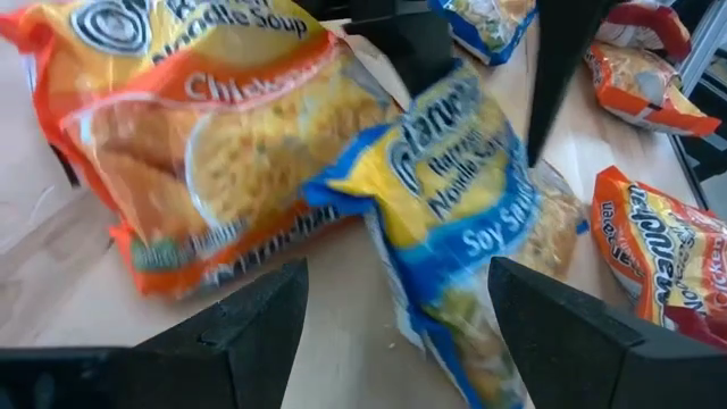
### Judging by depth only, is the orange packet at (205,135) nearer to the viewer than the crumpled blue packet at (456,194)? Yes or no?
yes

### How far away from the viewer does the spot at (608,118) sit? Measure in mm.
329mm

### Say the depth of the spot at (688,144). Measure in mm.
504mm

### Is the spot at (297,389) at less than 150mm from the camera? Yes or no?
yes

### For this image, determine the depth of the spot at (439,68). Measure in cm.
16.4cm

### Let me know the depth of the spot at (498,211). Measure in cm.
13.8cm

